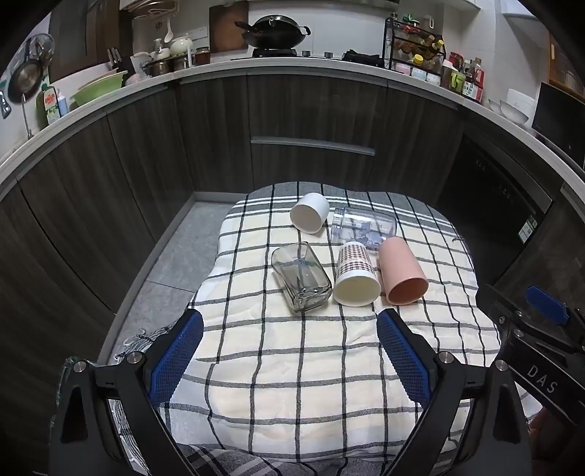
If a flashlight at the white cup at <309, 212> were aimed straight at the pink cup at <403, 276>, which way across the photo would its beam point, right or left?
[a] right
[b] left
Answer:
a
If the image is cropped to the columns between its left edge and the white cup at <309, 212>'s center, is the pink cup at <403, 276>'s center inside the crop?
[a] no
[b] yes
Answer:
a
